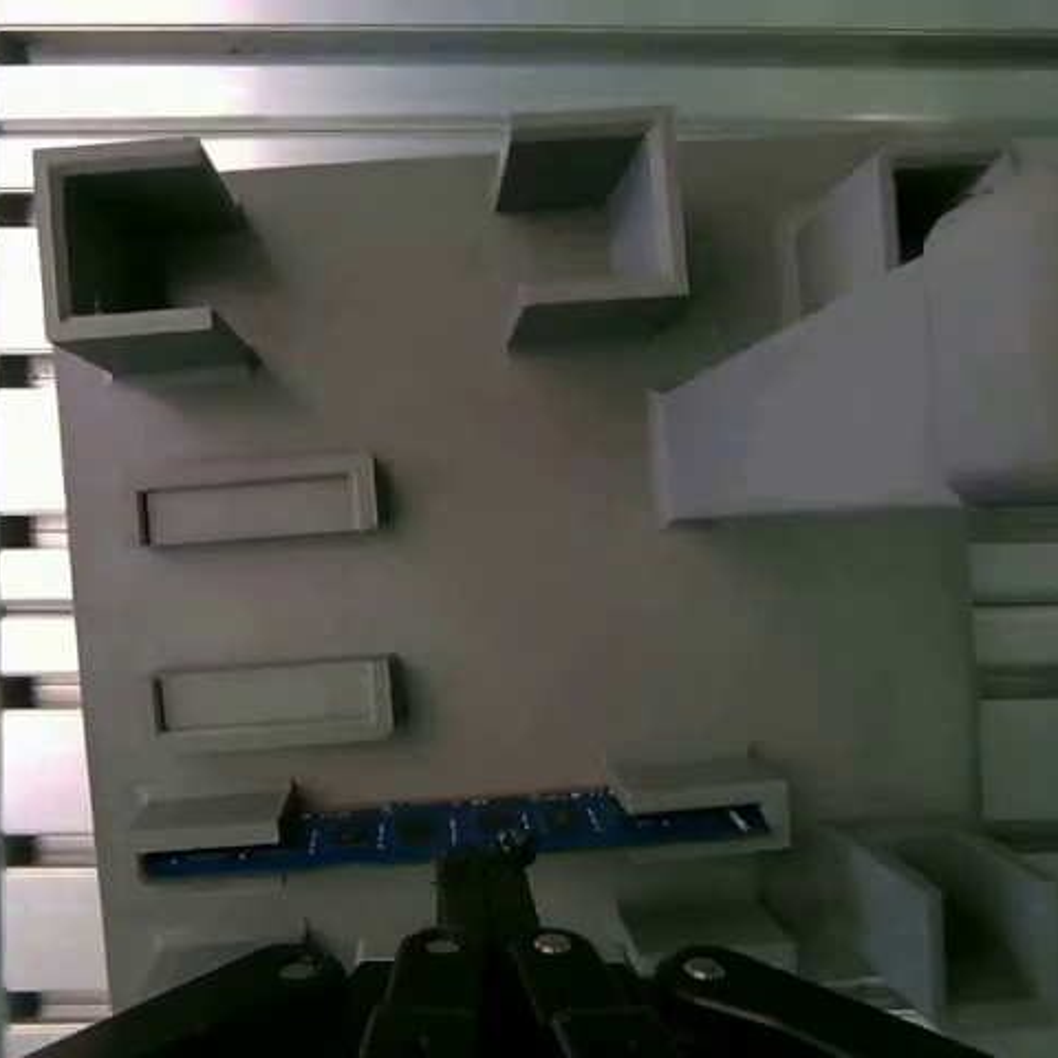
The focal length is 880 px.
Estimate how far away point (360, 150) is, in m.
0.214
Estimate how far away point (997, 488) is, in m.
0.079
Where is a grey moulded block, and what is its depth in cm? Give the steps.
Location: (128, 210)
Edges: (137, 142), (150, 380)
Size in the image = sqrt((150 - 137)^2 + (380 - 142)^2) = 238 px
True size: about 5.4 cm
Distance from the camera = focal length * true size / size in the image = 880 * 5.4 / 238 = 20.0 cm
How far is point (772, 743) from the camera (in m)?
0.212
